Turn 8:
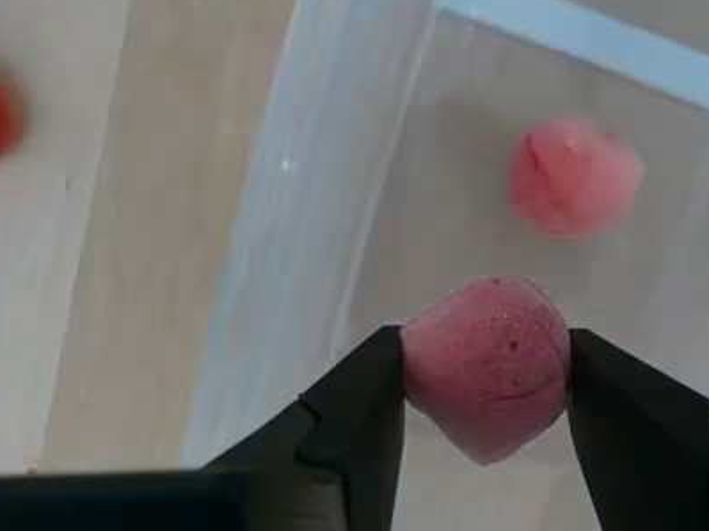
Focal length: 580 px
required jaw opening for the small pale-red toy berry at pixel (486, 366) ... 1.1in
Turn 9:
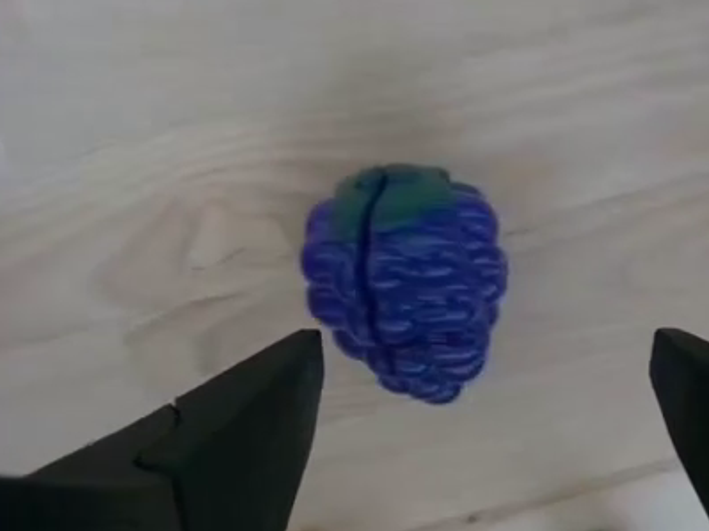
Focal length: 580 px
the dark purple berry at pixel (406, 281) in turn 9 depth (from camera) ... 4.8in
